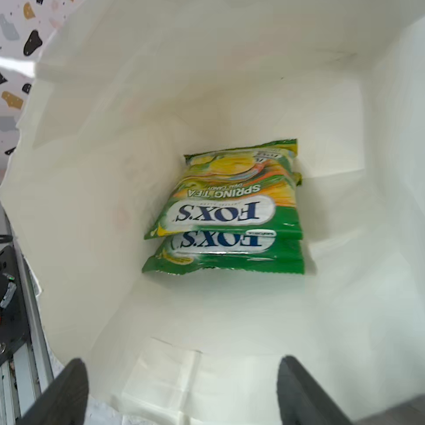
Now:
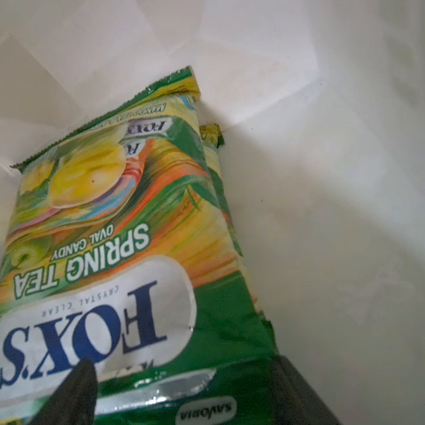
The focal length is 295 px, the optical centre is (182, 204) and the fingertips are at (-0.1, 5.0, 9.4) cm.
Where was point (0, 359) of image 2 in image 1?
[177, 212]
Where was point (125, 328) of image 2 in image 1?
[240, 213]
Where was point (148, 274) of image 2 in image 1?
[256, 199]
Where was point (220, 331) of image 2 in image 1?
[283, 220]
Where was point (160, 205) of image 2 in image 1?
[268, 180]
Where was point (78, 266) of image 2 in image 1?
[220, 194]
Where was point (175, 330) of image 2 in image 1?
[264, 216]
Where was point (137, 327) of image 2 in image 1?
[246, 213]
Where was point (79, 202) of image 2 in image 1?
[225, 173]
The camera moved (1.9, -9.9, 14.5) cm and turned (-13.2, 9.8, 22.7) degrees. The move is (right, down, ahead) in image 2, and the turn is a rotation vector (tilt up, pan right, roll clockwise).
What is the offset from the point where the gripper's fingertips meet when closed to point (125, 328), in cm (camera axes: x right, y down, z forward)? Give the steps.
In image 1: (240, 213)
Lens distortion: small
Corrected for the turn = (240, 213) rotated by (13.2, -9.8, -22.7) degrees = (176, 133)
Parallax in y = 133 - 328 = -195 px
Pixels from centre = 133 - 204 = -71 px
Depth = (focal length · move down - pixels from centre · move ahead) / parallax = (295 · (-9.9) - (-71) · 14.5) / (-195) = (-2920.5 - (-1029.5)) / (-195) = -1891 / (-195) = 9.7 cm
Right of the camera ≈ -1.9 cm
Down from the camera ≈ 3.8 cm
From the fingertips = (right, down, depth) - fingertips = (-1.9, 3.8, 9.7) - (-0.1, 5.0, 9.4) = (-1.8, -1.2, 0.3) cm
Between the fingers? maybe
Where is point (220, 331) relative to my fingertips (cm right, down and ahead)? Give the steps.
In image 1: (283, 220)
Lens distortion: small
Corrected for the turn = (283, 220) rotated by (13.2, -9.8, -22.7) degrees = (217, 124)
Parallax in y = 124 - 331 = -207 px
Pixels from centre = 124 - 204 = -80 px
Depth = (focal length · move down - pixels from centre · move ahead) / parallax = (295 · (-9.9) - (-80) · 14.5) / (-207) = (-2920.5 - (-1160)) / (-207) = -1760.5 / (-207) = 8.5 cm
Right of the camera ≈ 1.1 cm
Down from the camera ≈ 3.4 cm
From the fingertips = (right, down, depth) - fingertips = (1.1, 3.4, 8.5) - (-0.1, 5.0, 9.4) = (1.2, -1.6, -0.9) cm
Between the fingers? no
